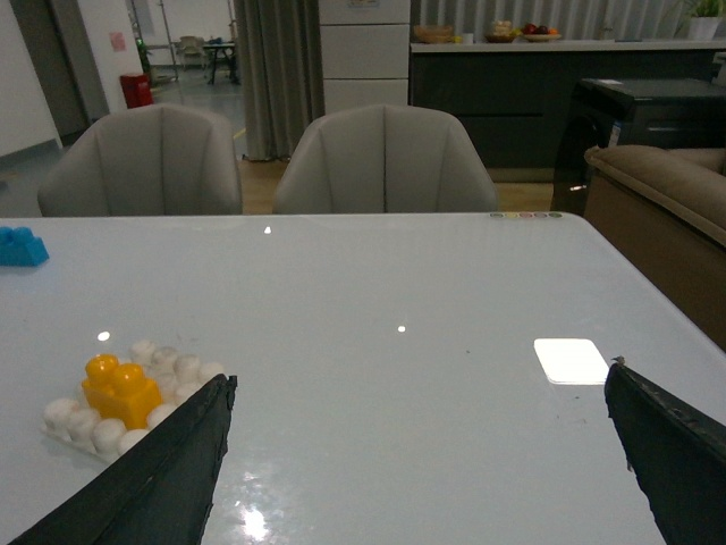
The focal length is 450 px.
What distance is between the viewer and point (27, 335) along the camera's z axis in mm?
554

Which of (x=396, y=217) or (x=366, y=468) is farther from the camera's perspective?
(x=396, y=217)

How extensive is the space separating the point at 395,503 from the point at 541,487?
4.79 inches

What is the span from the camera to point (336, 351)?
0.528m

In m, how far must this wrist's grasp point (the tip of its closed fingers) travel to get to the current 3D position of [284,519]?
0.304

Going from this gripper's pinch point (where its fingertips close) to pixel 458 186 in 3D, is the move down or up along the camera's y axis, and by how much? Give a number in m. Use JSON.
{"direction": "up", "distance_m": 0.219}

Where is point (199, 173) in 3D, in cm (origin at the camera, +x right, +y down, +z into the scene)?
(-35.0, -22.4, 95.9)

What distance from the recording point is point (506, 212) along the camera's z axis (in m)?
0.895

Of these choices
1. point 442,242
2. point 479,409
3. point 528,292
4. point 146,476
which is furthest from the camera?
point 442,242

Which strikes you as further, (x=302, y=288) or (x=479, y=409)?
(x=302, y=288)

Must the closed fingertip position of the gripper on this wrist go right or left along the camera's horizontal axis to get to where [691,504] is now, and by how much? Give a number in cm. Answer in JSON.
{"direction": "right", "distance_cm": 4.8}

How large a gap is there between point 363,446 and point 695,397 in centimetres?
34.4

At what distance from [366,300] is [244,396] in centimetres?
22.6

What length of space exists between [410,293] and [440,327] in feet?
0.291

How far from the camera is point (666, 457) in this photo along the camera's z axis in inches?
3.19

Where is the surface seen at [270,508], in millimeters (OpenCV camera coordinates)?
(-73, 182, 355)

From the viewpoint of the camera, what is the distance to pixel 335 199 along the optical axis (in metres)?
0.998

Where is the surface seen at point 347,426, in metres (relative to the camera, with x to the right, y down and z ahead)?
(-0.015, 0.140, 0.427)

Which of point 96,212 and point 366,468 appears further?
point 96,212

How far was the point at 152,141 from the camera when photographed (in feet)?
3.200

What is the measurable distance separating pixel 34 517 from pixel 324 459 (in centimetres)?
22.9

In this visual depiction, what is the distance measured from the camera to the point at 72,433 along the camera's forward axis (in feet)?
1.322

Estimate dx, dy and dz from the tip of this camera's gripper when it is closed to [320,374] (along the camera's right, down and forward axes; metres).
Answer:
(-0.055, 0.082, 0.391)

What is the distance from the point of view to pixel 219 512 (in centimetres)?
35.1

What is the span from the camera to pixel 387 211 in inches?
40.01

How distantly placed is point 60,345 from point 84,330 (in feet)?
0.110

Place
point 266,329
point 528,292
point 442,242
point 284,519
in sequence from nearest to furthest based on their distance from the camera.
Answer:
1. point 284,519
2. point 266,329
3. point 528,292
4. point 442,242
